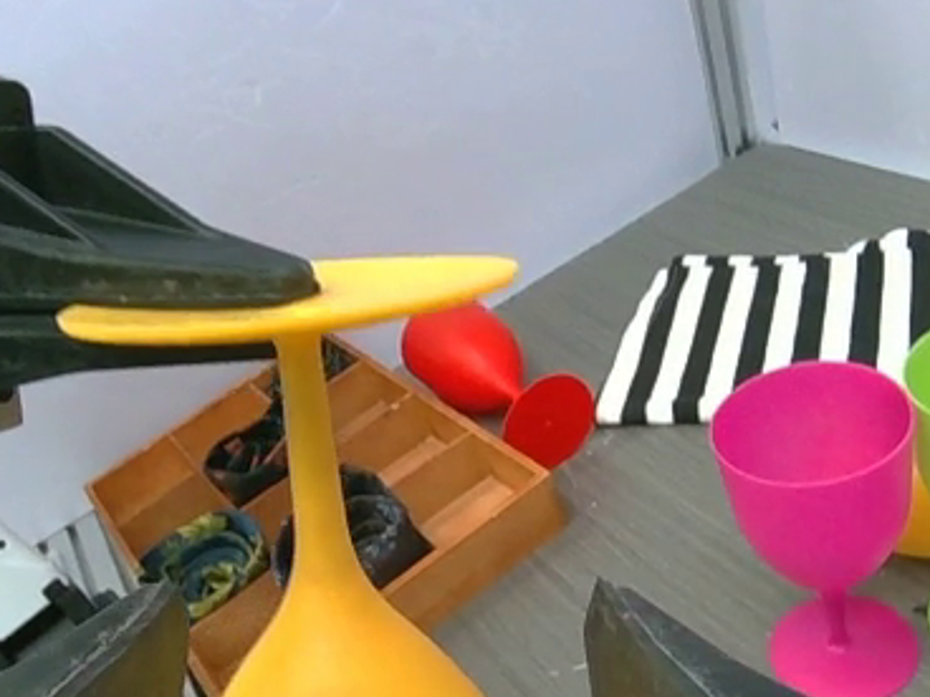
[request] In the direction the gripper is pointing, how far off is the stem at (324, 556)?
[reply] 2.0 cm more.
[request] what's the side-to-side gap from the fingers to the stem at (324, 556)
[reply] It's 1.1 cm left.
